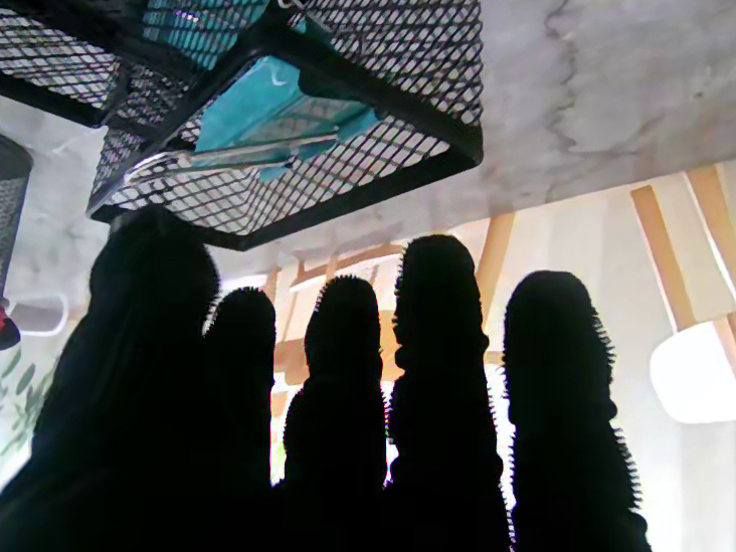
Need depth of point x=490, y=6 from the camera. 20.4 centimeters
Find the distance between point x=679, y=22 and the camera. 20.8 centimeters
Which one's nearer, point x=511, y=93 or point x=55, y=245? point x=511, y=93
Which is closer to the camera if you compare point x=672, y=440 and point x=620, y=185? point x=672, y=440
